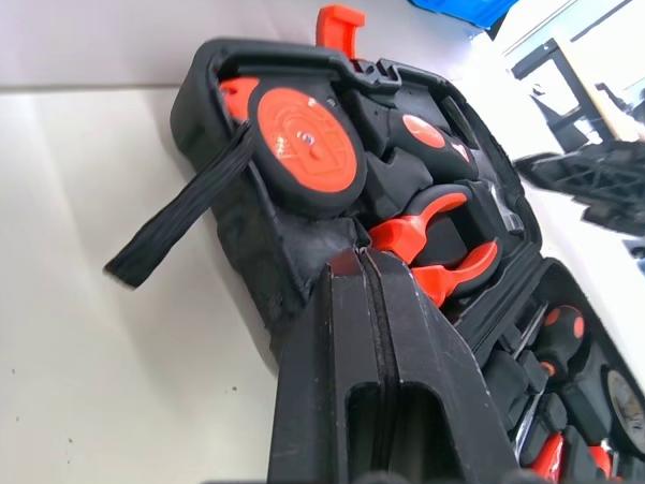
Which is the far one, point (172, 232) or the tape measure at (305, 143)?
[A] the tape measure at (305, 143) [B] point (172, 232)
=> A
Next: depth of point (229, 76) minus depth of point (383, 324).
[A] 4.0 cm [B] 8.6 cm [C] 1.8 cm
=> B
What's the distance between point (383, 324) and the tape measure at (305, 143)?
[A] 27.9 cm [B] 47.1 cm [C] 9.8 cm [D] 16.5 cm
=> C
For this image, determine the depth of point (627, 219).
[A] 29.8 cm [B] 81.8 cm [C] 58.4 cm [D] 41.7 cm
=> A
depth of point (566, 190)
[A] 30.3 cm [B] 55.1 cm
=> A
